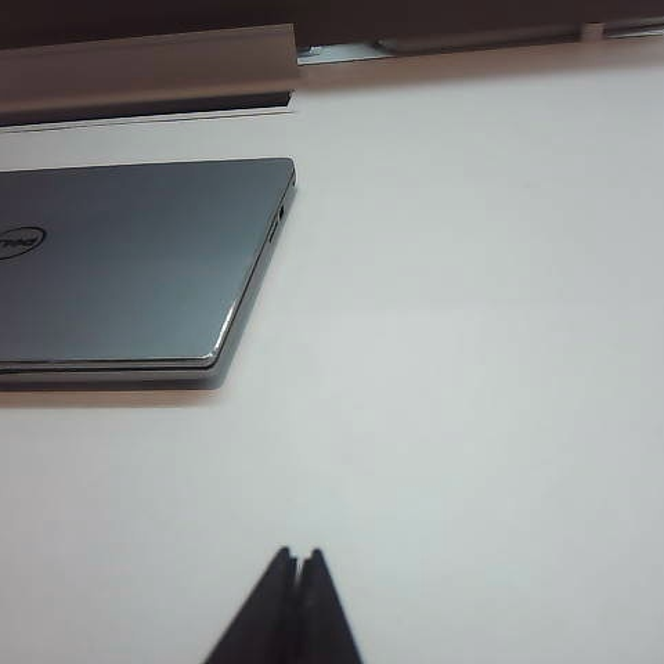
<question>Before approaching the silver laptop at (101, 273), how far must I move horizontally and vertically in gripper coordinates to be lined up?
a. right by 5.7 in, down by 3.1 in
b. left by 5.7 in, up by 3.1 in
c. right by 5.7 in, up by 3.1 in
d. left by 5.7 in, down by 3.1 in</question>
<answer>d.</answer>
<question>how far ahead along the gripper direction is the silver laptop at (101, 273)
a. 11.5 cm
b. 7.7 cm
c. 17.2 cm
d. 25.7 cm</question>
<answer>d.</answer>
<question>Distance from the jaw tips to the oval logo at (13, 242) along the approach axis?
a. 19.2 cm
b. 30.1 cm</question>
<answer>b.</answer>
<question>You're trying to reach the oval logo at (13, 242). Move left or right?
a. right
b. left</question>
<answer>b.</answer>
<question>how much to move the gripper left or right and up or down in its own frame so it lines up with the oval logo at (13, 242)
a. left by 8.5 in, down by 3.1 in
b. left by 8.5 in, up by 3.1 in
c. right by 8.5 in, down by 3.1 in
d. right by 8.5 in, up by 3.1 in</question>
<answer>a.</answer>
